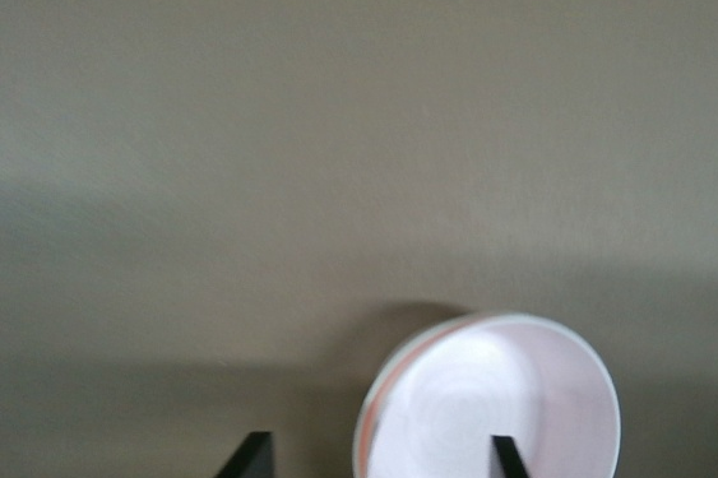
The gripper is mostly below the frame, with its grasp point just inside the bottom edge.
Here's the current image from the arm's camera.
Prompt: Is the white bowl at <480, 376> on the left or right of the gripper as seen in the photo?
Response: right

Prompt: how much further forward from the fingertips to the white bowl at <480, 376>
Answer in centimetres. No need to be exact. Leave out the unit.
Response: 6

